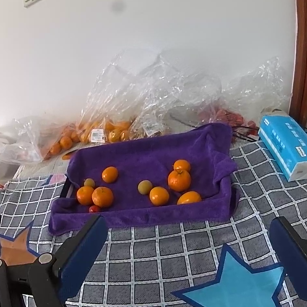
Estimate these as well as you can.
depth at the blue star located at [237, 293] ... 199 mm
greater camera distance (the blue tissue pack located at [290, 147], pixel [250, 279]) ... The blue tissue pack located at [290, 147]
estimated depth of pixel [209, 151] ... 406 mm
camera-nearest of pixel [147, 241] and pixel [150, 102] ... Pixel [147, 241]
